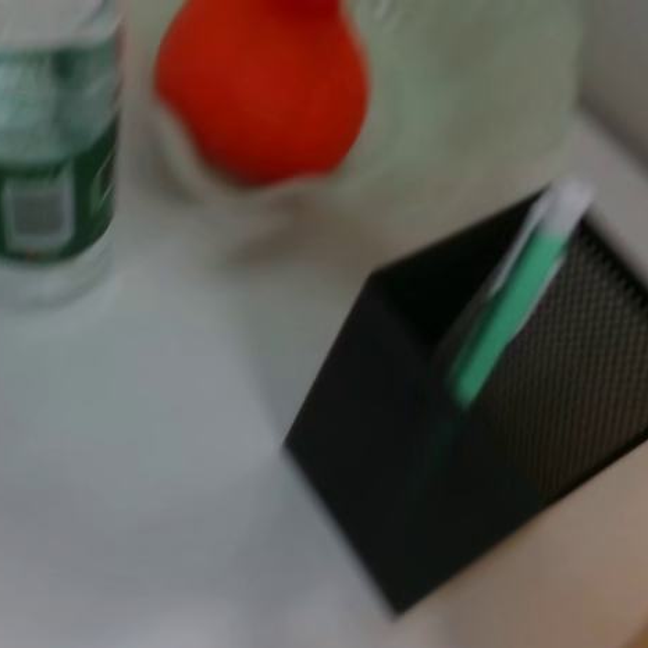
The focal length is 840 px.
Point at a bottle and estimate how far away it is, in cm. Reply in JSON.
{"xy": [34, 155], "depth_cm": 25.4}
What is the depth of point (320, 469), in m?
0.28
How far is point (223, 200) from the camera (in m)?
0.31
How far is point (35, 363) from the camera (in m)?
0.31
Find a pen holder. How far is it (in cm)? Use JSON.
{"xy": [477, 460], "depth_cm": 20.5}
